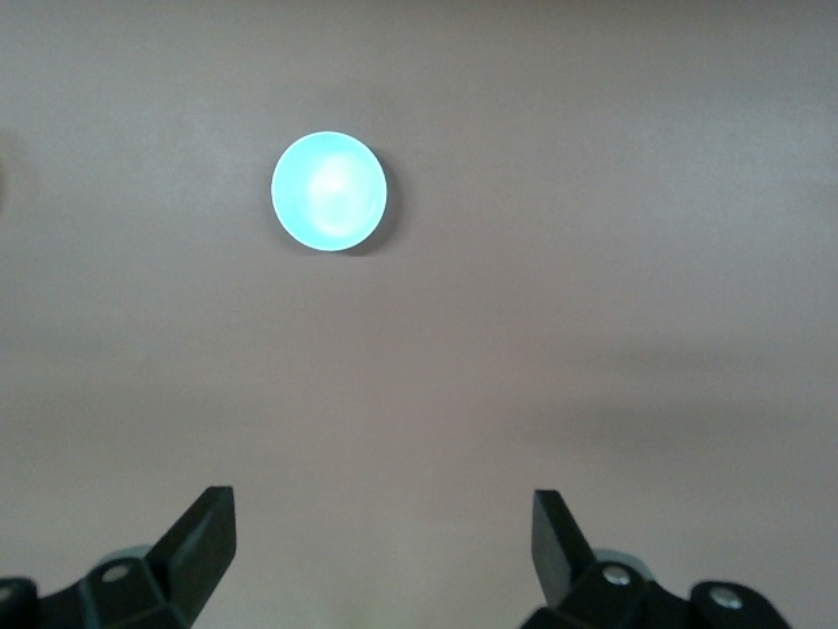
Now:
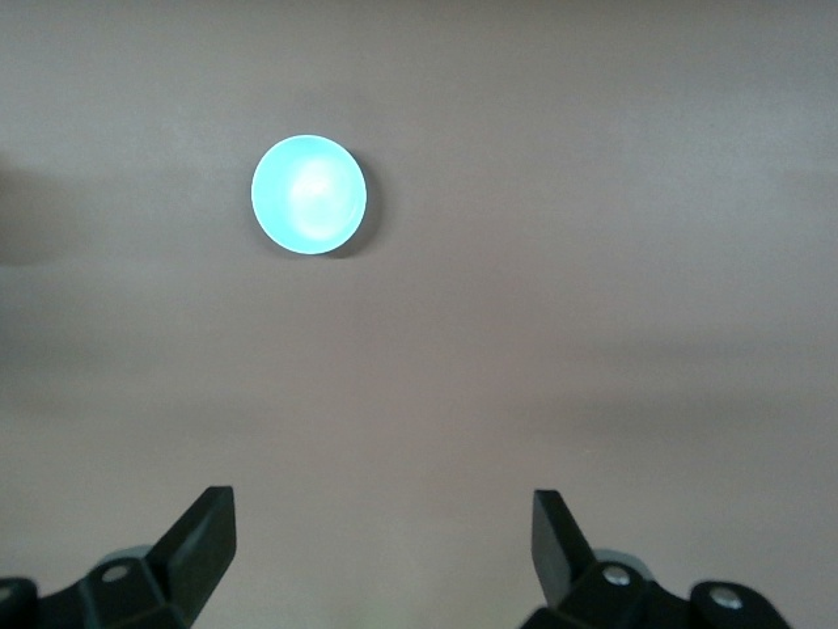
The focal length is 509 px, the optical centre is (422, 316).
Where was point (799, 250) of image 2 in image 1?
[814, 262]
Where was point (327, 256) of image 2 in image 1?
[345, 253]
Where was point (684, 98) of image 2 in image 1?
[705, 107]
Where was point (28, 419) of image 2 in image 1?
[36, 409]
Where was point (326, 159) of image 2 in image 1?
[347, 156]
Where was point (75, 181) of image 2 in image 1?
[92, 170]
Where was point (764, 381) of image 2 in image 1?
[774, 391]
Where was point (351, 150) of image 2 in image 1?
[372, 147]
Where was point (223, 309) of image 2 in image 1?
[237, 304]
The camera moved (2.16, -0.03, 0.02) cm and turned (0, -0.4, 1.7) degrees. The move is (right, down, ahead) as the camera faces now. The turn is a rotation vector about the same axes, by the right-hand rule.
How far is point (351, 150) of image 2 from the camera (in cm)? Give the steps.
Match in image 1: (372, 147)
Lens distortion: small
Without the rotation = (372, 147) rotated by (0, 0.4, -1.7) degrees = (371, 149)
Shift in x = 371 - 351 = 20 px
Pixels from centre = 371 - 422 = -51 px
Depth = (focal length * move right - pixels from centre * move ahead) / shift = (509 * 2.16 - (-51) * 0.02) / 20 = (1099.44 - (-1.02)) / 20 = 1100.46 / 20 = 55.0 cm
